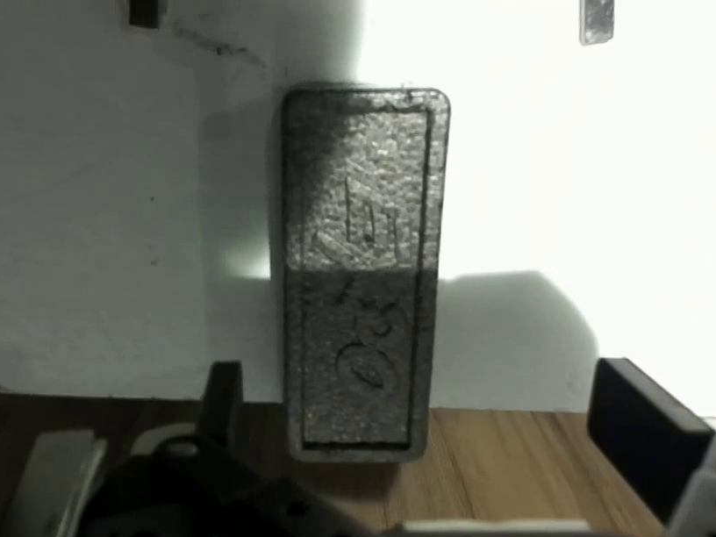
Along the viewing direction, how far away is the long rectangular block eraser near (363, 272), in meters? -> 0.207 meters
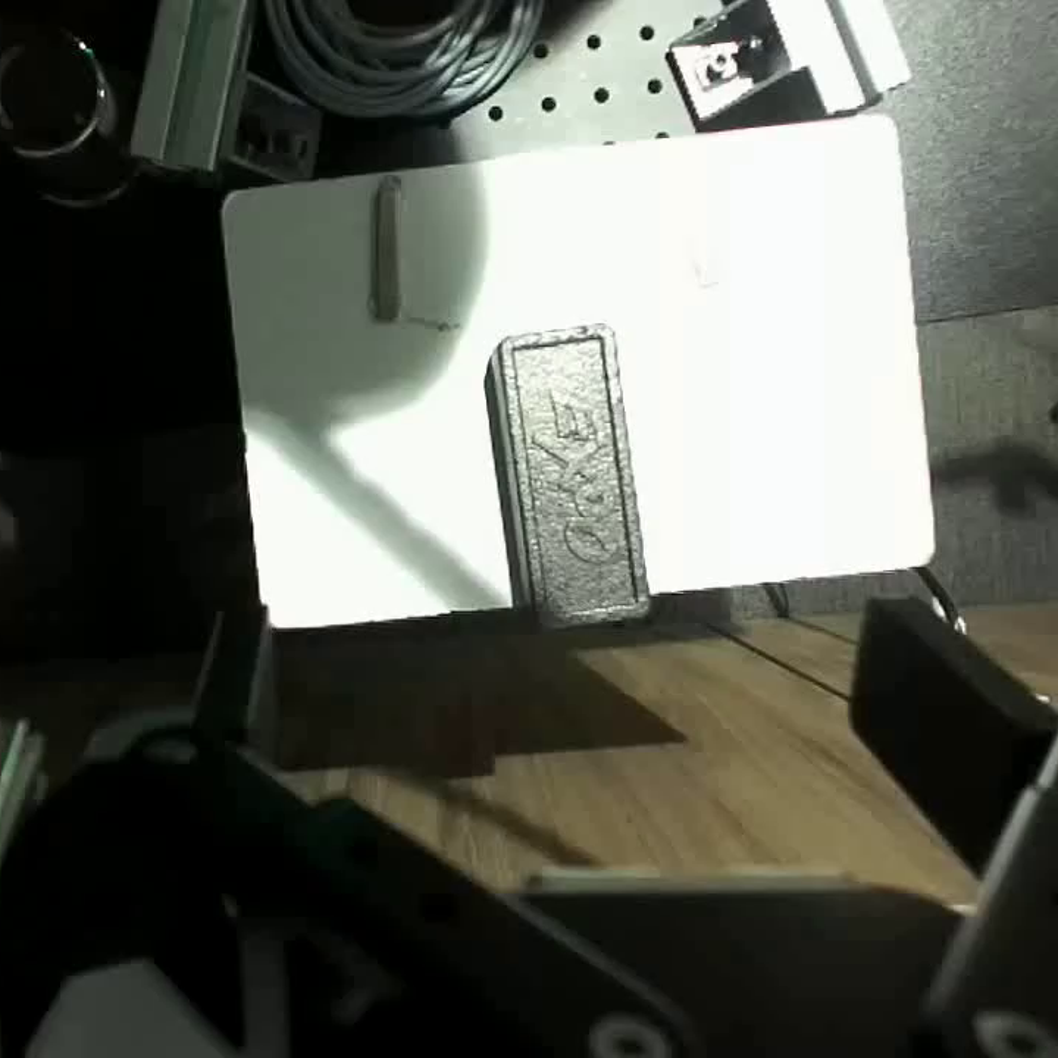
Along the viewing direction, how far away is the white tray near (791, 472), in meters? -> 0.473 meters
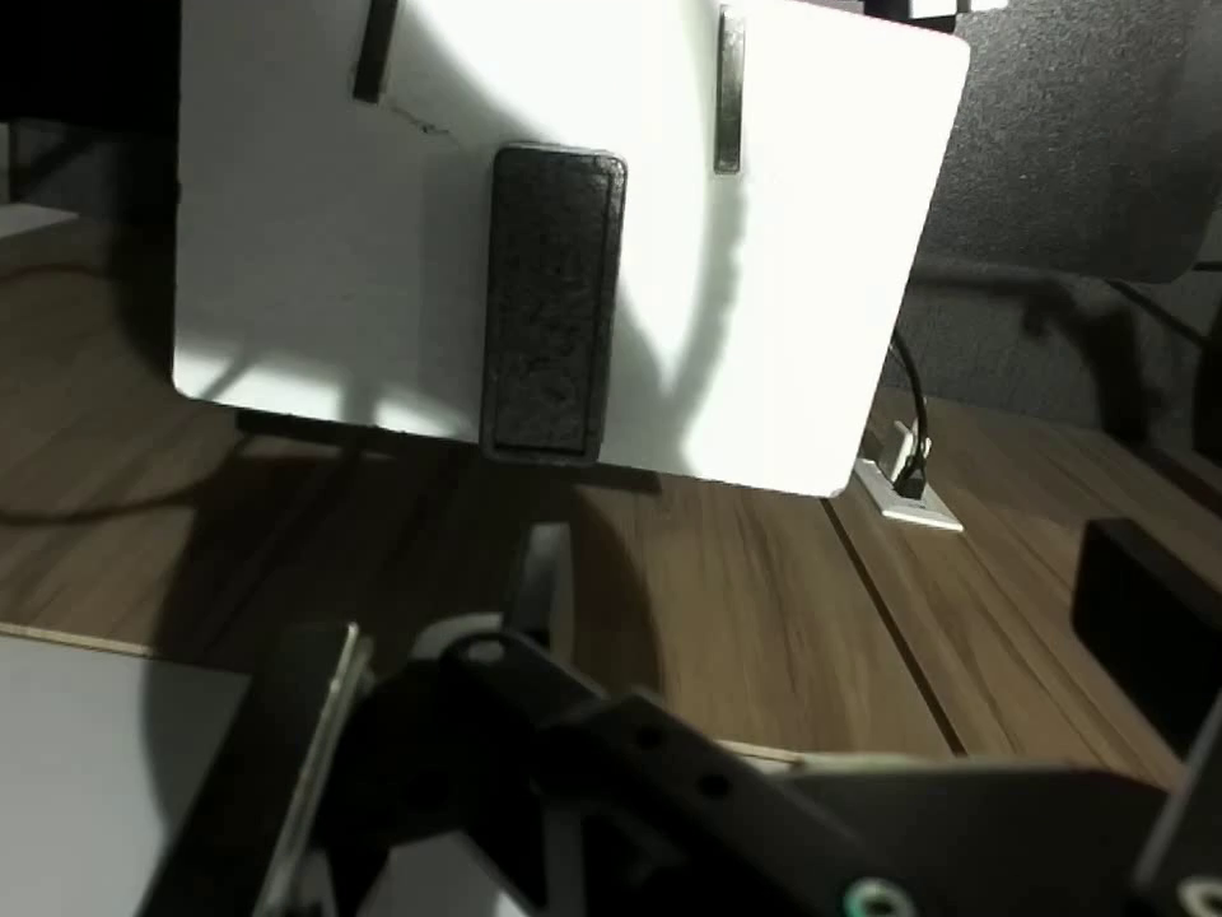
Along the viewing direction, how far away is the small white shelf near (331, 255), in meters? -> 0.384 meters
